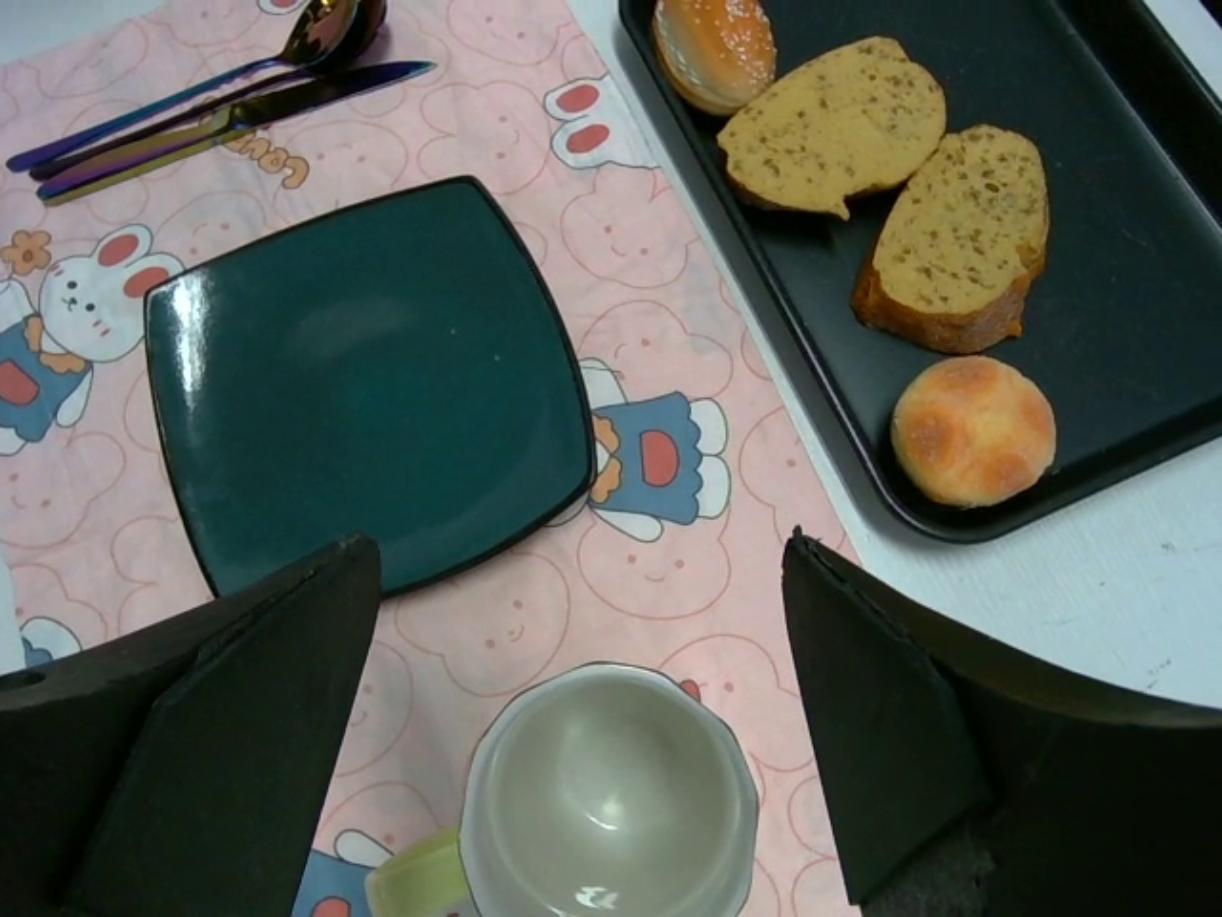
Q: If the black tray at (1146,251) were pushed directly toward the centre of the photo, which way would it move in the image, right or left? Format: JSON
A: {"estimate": "left"}
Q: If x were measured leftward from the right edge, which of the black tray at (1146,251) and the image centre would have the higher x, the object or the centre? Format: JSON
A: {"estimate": "the centre"}
